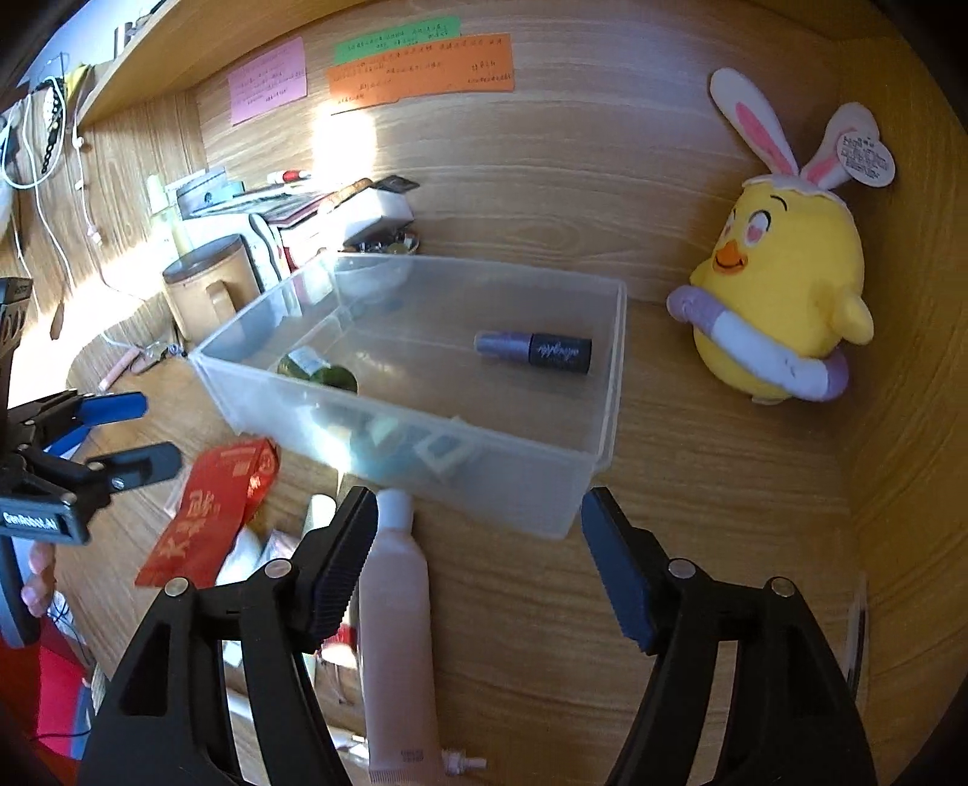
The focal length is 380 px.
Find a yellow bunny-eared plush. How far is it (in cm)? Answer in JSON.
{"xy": [781, 303], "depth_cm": 17.1}
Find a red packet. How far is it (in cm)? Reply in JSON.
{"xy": [206, 514], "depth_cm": 15.9}
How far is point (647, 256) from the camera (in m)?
0.33
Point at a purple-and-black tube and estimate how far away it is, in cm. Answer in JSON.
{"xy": [533, 349], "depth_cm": 26.5}
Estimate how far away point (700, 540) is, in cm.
17.1
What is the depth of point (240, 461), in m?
0.19
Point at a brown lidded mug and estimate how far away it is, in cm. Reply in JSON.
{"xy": [212, 291], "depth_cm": 24.6}
